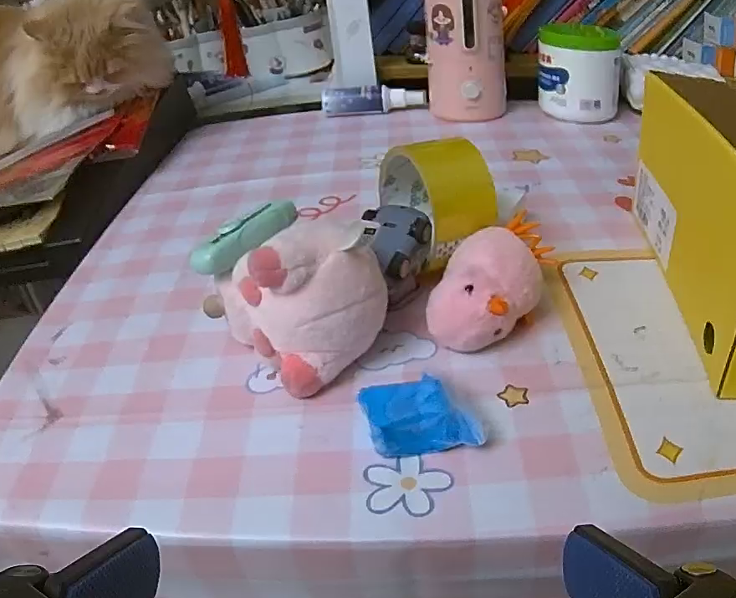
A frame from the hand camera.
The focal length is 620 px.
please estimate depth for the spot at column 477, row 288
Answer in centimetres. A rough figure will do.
33 cm
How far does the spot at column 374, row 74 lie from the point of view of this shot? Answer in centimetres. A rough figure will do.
72 cm
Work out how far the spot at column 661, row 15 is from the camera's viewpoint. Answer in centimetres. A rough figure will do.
72 cm
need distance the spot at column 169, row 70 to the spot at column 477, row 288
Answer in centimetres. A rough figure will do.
51 cm
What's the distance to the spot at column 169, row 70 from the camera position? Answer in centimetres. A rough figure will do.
66 cm
